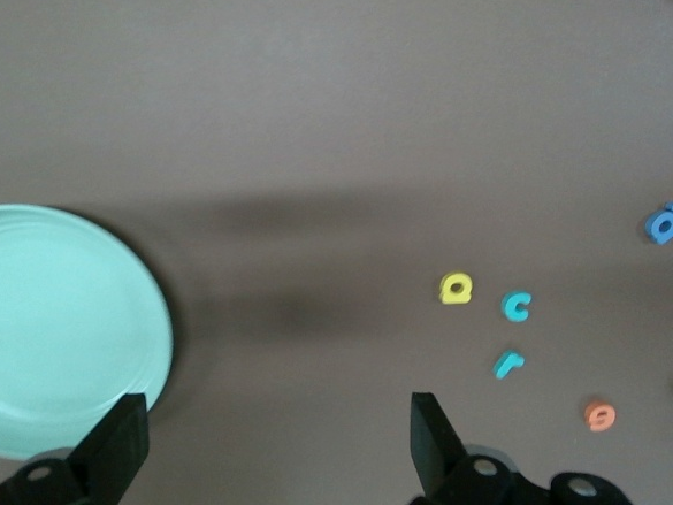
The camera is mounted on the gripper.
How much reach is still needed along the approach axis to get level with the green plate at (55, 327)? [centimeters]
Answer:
17.7 cm
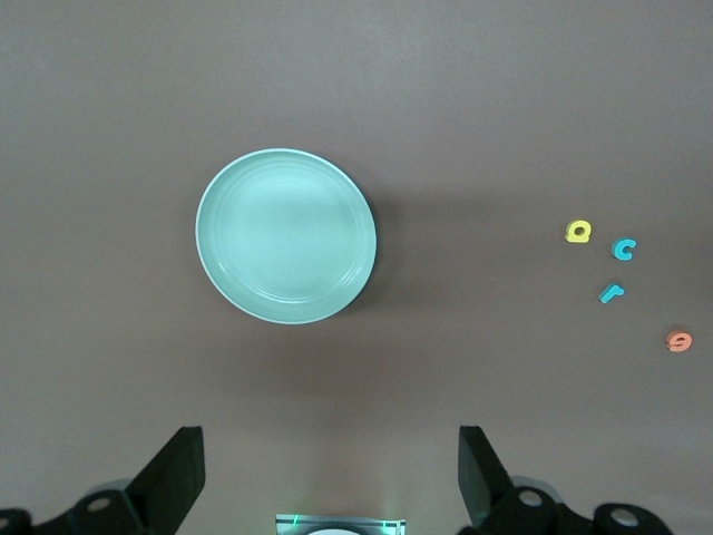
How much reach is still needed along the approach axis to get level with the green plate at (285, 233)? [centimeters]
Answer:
33.4 cm
